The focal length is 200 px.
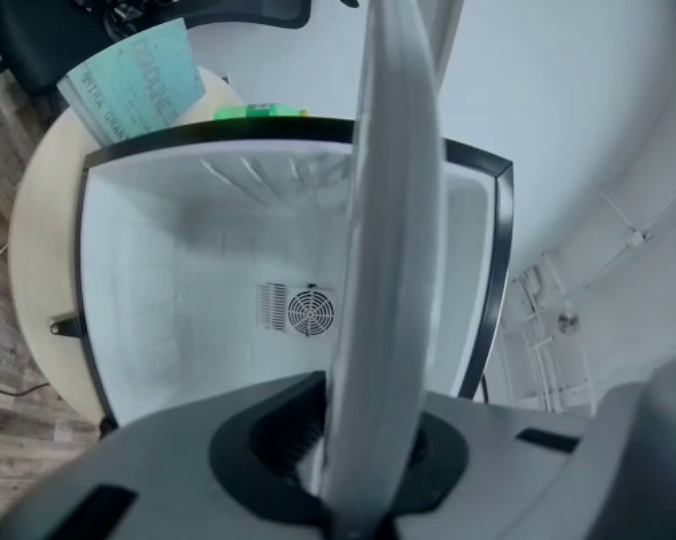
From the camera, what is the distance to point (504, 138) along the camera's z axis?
2.564ft

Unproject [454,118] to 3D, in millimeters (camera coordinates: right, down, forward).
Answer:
(563, -740, 774)

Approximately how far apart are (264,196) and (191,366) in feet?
1.258

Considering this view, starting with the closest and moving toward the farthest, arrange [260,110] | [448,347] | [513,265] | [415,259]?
[415,259], [448,347], [260,110], [513,265]

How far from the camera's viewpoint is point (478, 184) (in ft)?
0.446

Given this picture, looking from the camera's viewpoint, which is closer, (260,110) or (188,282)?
(188,282)

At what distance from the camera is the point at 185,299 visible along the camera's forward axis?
1.089ft

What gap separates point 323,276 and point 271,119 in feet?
0.828

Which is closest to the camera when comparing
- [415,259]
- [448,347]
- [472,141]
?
[415,259]

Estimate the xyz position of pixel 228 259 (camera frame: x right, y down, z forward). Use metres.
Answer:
(-0.198, -0.020, 0.341)

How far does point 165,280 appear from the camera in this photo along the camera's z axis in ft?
0.920

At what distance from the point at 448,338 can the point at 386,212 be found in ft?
0.507

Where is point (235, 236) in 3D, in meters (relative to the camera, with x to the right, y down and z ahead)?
(-0.183, -0.061, 0.337)

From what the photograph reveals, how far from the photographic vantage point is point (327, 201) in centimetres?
25.8

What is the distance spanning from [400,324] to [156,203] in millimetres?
360

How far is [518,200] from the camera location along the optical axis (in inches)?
41.83

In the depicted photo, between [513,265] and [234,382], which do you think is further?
[513,265]

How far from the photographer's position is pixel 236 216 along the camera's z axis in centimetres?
33.3

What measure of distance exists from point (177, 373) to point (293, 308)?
0.277 m

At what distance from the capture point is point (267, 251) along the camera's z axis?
1.120 ft

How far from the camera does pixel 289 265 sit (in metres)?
0.344

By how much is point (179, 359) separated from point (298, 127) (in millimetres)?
442

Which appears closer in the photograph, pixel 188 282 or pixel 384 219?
pixel 384 219
